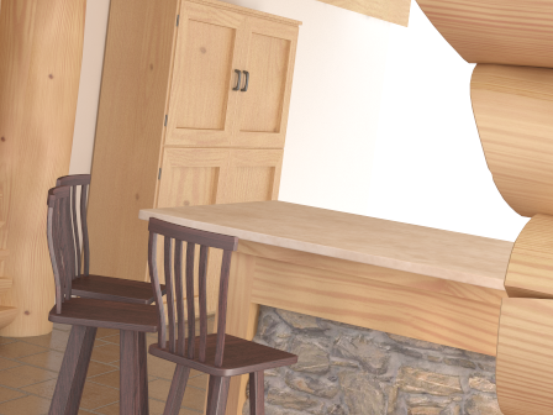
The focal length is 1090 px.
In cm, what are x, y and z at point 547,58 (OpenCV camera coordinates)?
(58, -32, 232)

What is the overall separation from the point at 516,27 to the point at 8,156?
546cm

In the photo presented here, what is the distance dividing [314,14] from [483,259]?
670cm

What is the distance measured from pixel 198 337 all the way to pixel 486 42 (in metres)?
2.19

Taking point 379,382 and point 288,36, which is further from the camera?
point 288,36

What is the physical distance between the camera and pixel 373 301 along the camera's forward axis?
4.27 m

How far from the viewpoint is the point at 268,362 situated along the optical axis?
397cm

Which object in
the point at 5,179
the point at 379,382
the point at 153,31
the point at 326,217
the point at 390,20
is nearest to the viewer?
the point at 379,382

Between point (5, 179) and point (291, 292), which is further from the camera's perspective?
point (5, 179)

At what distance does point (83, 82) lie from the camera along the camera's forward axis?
7.81m

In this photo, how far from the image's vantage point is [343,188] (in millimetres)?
11906

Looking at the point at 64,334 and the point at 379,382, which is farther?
the point at 64,334

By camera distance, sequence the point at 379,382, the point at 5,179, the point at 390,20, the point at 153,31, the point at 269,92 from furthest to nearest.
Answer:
the point at 390,20 > the point at 269,92 > the point at 153,31 > the point at 5,179 > the point at 379,382

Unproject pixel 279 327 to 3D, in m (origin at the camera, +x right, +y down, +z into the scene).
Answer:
(0.02, 0.49, 4.54)

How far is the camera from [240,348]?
4.11 meters

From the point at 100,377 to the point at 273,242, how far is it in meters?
2.67

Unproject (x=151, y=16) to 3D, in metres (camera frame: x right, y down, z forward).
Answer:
(-0.88, -1.34, 7.74)

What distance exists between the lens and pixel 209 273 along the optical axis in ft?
28.0

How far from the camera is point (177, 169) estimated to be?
8002mm

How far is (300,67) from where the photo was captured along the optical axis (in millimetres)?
10598

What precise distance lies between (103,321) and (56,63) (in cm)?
335

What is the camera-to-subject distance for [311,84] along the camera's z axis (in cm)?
1086

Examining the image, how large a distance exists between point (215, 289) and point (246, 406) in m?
4.07
